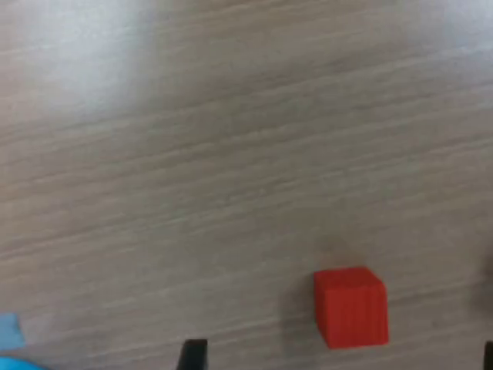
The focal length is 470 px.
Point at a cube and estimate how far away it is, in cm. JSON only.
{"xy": [351, 315], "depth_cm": 19.2}
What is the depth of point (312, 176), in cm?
21.2
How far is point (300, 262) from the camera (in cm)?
21.6
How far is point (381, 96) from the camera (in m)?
0.210
